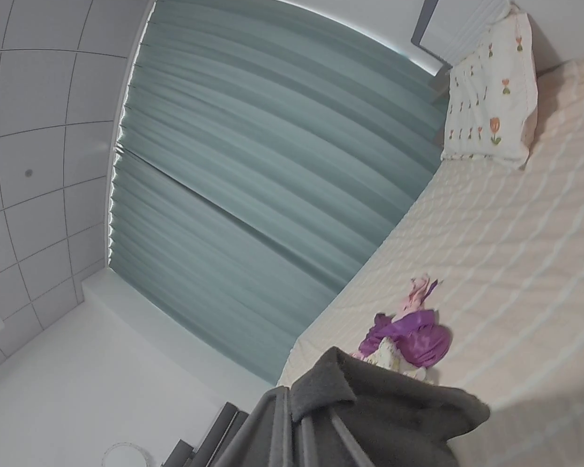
distance from camera to the surface at (x=404, y=352):
0.47m
which nearer the surface at (x=290, y=305) or the surface at (x=367, y=82):
the surface at (x=367, y=82)
the surface at (x=428, y=113) camera range:
1.33m
the surface at (x=489, y=353)/the surface at (x=188, y=357) closer to camera:
the surface at (x=489, y=353)
